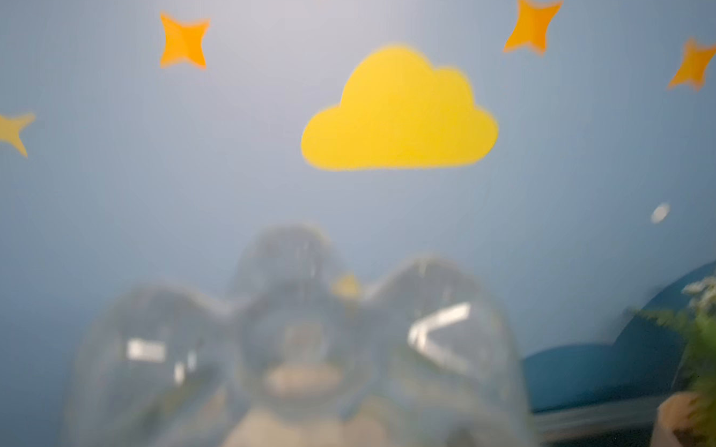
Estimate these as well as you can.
(1) Tell me how far into the scene pixel (641, 135) sits, measured from the camera. Report lengths in m. Tell me briefly.
Solution: Maybe 0.543 m.
(2) what is distance of pixel (570, 367) to the camera
Report lengths in m. Tell me briefly.
Solution: About 0.657 m from the camera.
(3) Quick one: depth of pixel (603, 259) in m? Tell me briefly.
Solution: Approximately 0.598 m.
(4) Where along the depth axis is pixel (320, 210), counting from the camera in m? Tell me briefly.
Solution: Estimated at 0.444 m.
(5) depth from camera for pixel (211, 108)
Report lengths in m. Answer in a sentence.
Solution: It's about 0.371 m away.
(6) Check whether the distance from the camera to pixel (612, 149) exceeds 1 m. Answer yes or no.
Solution: No
